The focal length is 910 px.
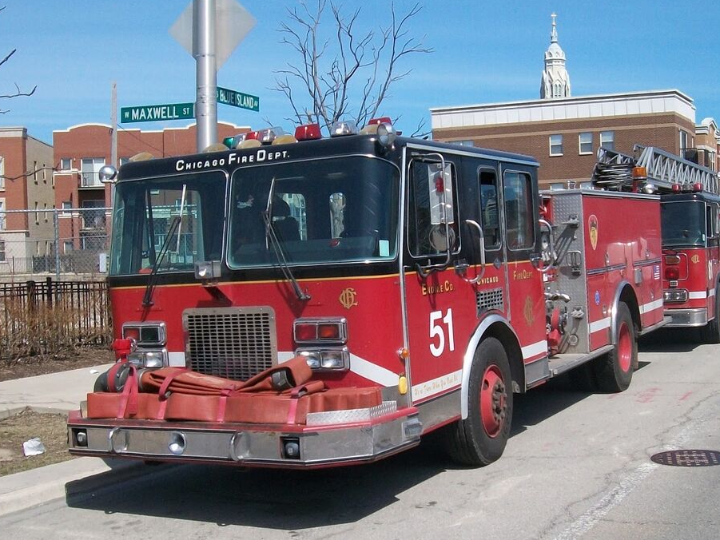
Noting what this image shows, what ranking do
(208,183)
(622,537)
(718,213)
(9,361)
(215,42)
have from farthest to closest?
1. (718,213)
2. (9,361)
3. (215,42)
4. (208,183)
5. (622,537)

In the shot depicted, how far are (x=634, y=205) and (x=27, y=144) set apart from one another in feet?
153

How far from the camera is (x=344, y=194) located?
21.4 feet

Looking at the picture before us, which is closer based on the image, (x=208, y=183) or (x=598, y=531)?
(x=598, y=531)

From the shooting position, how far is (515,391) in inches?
326

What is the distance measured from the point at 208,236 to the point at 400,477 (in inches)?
102

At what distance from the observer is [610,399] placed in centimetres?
1099

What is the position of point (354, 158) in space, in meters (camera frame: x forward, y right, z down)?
(6.50, -0.04, -0.79)

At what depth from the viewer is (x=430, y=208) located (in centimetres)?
680

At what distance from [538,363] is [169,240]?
12.6ft

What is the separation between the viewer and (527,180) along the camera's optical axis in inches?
357

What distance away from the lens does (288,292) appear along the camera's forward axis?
6512 mm

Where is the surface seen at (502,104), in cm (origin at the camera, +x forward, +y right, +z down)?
(5764, 899, -1047)

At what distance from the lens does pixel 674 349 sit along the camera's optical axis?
52.0 feet

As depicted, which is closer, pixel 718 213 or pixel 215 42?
pixel 215 42

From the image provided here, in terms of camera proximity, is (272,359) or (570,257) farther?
(570,257)

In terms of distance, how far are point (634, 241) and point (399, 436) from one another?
6.94 meters

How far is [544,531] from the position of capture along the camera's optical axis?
591 cm

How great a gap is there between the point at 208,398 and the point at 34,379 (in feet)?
24.5

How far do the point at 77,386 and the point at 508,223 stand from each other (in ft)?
21.8

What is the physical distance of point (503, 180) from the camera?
27.6 feet

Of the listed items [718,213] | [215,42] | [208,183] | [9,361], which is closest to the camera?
[208,183]

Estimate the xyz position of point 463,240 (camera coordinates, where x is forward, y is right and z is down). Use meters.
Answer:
(7.52, 0.86, -0.25)
